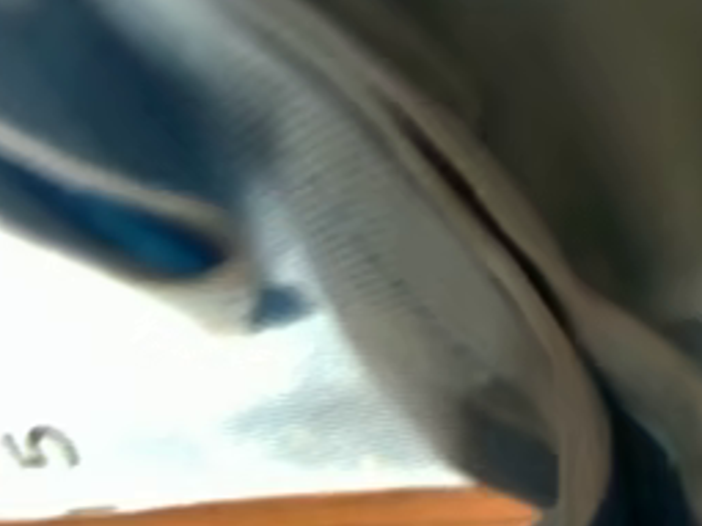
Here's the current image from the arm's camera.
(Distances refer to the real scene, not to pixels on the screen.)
What distance is there between the point at (510, 196) and the point at (328, 298)?
About 31 millimeters
What distance is there between the point at (607, 243) and the point at (42, 97)?
About 71 millimeters
What distance is there between the point at (386, 475) and the point at (626, 290)?
About 58 millimeters
Which one's further back, the point at (386, 475) or the point at (626, 290)?
The point at (386, 475)
Tell me the distance from the viewpoint to the point at (257, 218).
About 119 millimeters
